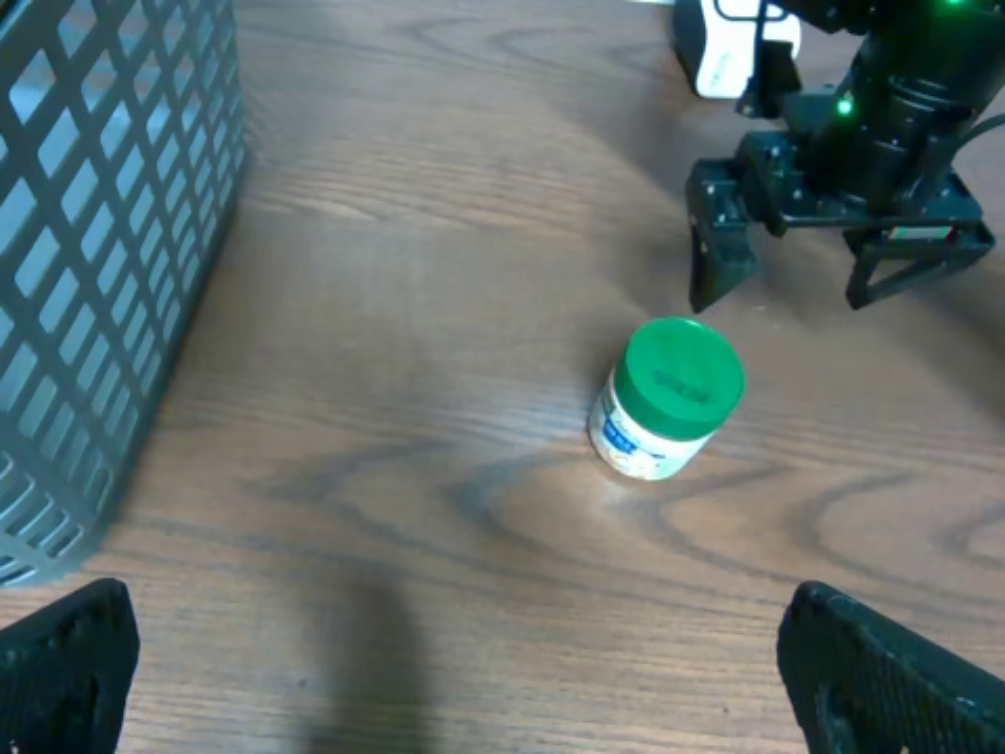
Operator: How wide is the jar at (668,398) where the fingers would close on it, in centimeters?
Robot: 6.0 centimeters.
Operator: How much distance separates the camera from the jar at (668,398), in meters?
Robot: 0.346 meters.
